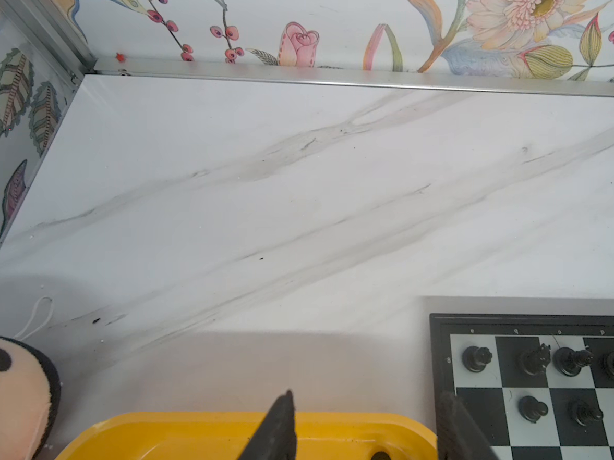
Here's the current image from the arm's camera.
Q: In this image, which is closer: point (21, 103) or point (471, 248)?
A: point (471, 248)
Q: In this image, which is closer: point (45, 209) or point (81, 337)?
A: point (81, 337)
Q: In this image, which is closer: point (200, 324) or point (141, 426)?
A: point (141, 426)
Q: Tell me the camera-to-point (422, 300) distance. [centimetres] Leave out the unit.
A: 30.0
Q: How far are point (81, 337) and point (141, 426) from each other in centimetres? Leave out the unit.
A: 12.4
